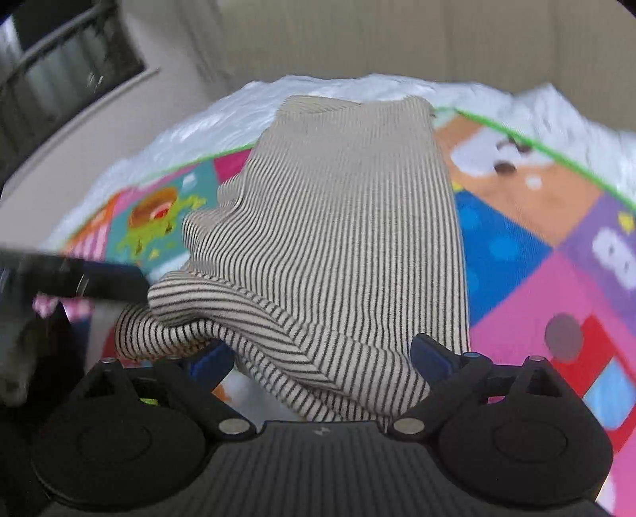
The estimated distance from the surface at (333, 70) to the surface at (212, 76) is 1122 millimetres.
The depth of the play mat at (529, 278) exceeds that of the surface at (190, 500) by 113 millimetres.
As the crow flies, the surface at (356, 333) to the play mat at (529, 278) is 113 millimetres.
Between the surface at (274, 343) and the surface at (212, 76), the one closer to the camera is the surface at (274, 343).
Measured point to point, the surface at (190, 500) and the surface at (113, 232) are 424 millimetres apart.
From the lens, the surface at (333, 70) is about 546 millimetres away.
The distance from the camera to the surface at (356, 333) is 132 millimetres.
